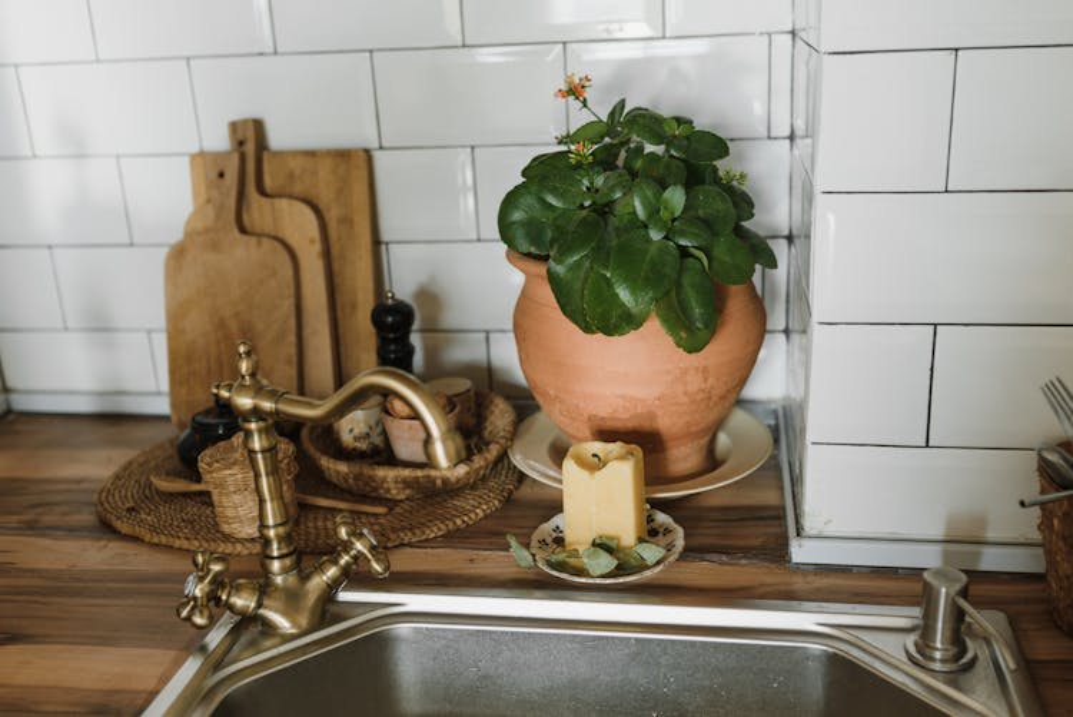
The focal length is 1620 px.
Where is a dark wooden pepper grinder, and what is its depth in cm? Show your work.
Pixel: (394, 332)
Edge pixels: (389, 292), (398, 367)
Size in the image = sqrt((398 - 389)^2 + (367 - 292)^2) = 76 px
Physical size ≈ 7.8 cm
Distance = focal length * physical size / size in the image = 1620 * 7.8 / 76 = 166.3 cm
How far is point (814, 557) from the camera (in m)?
1.476
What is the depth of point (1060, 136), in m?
1.358
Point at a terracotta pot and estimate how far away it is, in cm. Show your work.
Pixel: (635, 377)
Edge pixels: (518, 348), (736, 400)
Size in the image = sqrt((736 - 518)^2 + (400 - 348)^2) = 224 px
Physical size ≈ 21.3 cm
Distance = focal length * physical size / size in the image = 1620 * 21.3 / 224 = 154.0 cm
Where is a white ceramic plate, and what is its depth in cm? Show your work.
Pixel: (726, 447)
Edge pixels: (508, 452), (768, 452)
Size in the image = 768 - 508 = 260 px
Physical size ≈ 26.7 cm
Distance = focal length * physical size / size in the image = 1620 * 26.7 / 260 = 166.4 cm
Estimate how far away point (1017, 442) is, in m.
1.431
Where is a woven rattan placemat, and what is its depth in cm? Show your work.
Pixel: (312, 523)
Edge pixels: (98, 505), (495, 508)
Size in the image = sqrt((495 - 98)^2 + (508 - 505)^2) = 397 px
Physical size ≈ 39.2 cm
Distance = focal length * physical size / size in the image = 1620 * 39.2 / 397 = 160.0 cm
